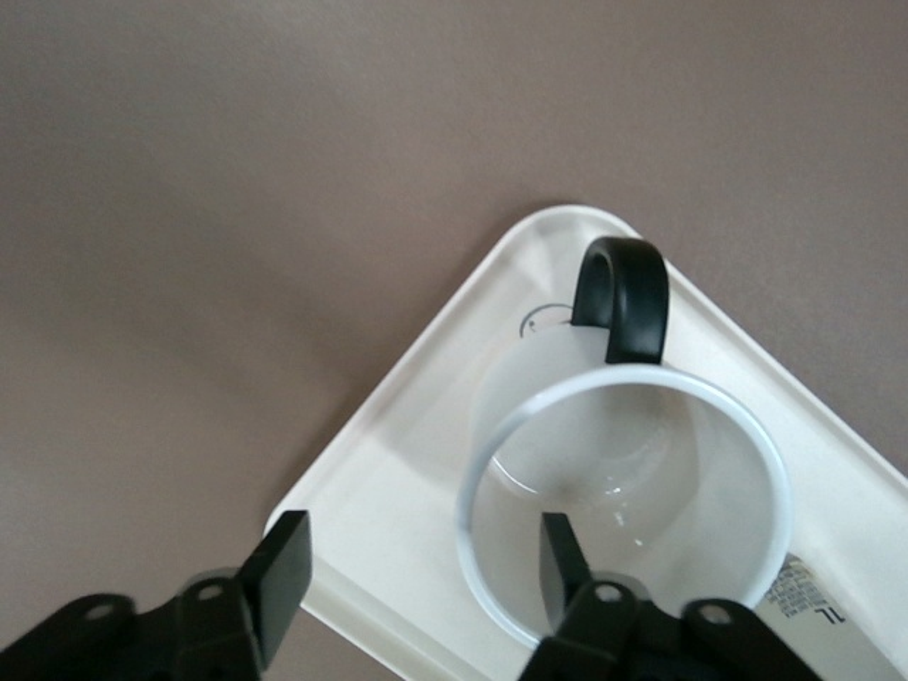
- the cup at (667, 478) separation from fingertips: 11.8 centimeters
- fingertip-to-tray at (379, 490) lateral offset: left: 2.5 centimeters
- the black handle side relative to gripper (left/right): right
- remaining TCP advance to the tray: 8.1 centimeters
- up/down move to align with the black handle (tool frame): up: 8.1 centimeters
